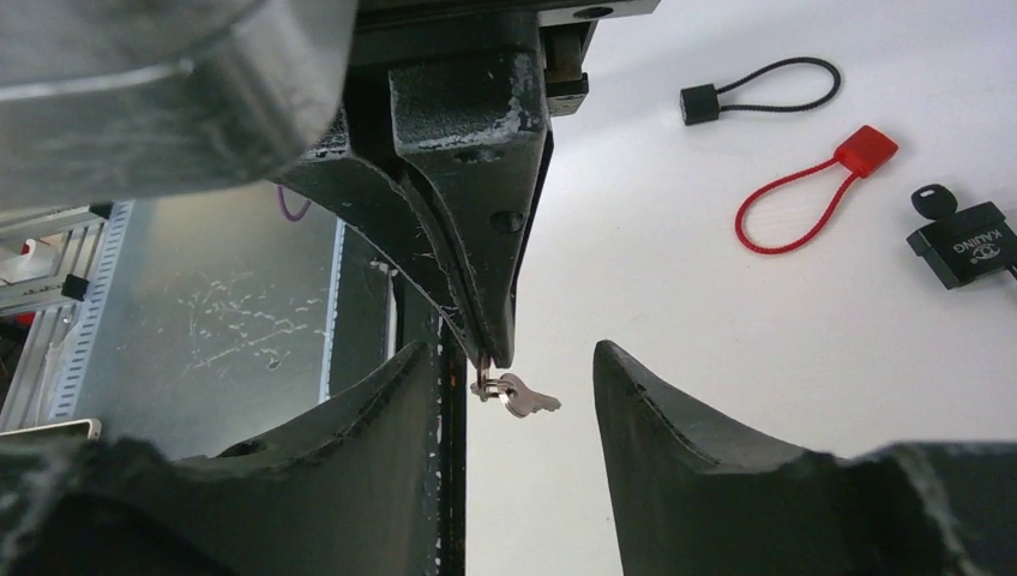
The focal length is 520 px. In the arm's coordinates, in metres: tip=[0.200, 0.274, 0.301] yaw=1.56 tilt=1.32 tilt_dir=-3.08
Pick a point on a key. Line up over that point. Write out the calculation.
Key: at (524, 401)
Where the gripper would land: (620, 457)
Gap right in the image ≈ -0.004 m
Gap up in the image ≈ -0.008 m (as if seen from straight overhead; perspective puts the point's pixel above the landing spot)
Image right, in the arm's axes = (cos(yaw), sin(yaw)) = (cos(1.56), sin(1.56)) = (0.011, 1.000)
Image up, in the arm's axes = (-sin(yaw), cos(yaw)) = (-1.000, 0.011)
Move = gap right × image right + gap up × image up = -0.004 × (0.011, 1.000) + (-0.008) × (-1.000, 0.011) = (0.008, -0.004) m
Target = tip + move = (0.200, 0.274) + (0.008, -0.004) = (0.208, 0.270) m
Length of the move = √(0.008² + (-0.004)²) = 0.009 m
Lined up before the move (within 0.02 m)? 0.009 < 0.02, so yes
